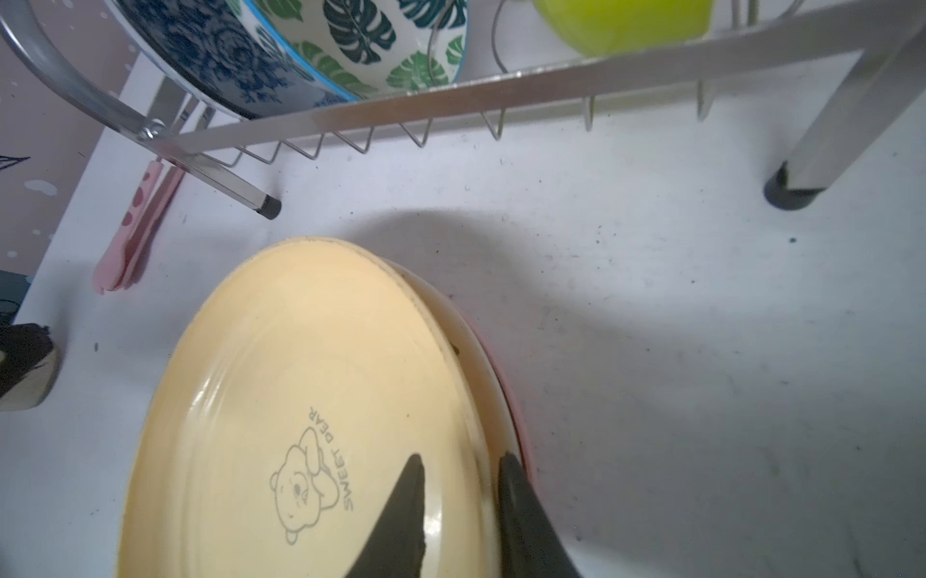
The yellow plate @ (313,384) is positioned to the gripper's left.
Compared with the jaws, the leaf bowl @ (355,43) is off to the left.
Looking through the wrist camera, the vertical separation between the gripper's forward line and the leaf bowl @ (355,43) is 0.12m up.
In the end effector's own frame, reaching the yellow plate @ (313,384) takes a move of 0.07m left, 0.02m down and 0.06m forward.
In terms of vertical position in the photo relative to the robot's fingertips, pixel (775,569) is further down.
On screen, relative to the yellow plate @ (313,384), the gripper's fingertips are lower.
